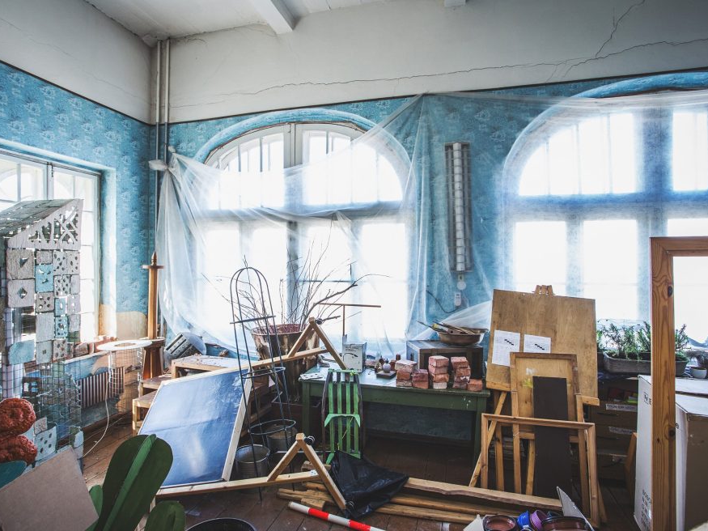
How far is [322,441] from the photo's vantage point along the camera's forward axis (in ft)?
9.97

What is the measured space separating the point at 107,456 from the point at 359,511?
6.42 feet

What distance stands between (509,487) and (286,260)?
239cm

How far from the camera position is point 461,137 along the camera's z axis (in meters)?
3.34

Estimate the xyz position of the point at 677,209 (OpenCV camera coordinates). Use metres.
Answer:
(2.28, -0.40, 2.95)

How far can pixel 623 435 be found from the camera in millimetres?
2707

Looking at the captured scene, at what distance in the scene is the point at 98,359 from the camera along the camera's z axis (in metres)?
3.60

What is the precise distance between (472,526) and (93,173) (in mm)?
4063

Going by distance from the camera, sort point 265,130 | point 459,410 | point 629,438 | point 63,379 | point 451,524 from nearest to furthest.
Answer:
point 63,379
point 451,524
point 629,438
point 459,410
point 265,130

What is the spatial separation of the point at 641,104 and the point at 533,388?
2.14 metres

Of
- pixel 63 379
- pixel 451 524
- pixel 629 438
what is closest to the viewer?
pixel 63 379

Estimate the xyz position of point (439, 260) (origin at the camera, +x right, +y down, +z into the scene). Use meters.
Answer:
(0.69, -0.04, 3.37)

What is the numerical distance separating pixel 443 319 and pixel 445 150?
4.46 feet

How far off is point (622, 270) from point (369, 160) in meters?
2.08

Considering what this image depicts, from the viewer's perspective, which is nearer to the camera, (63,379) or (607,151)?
(63,379)

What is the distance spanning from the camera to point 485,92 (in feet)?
10.8

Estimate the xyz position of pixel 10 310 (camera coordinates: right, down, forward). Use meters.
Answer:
(-1.25, 0.16, 1.50)

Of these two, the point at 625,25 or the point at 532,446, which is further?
the point at 625,25

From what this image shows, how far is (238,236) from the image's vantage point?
3.80 m

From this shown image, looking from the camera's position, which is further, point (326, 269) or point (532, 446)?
point (326, 269)

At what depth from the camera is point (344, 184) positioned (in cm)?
347

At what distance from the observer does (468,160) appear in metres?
3.32

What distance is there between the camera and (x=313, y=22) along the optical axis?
3753 mm
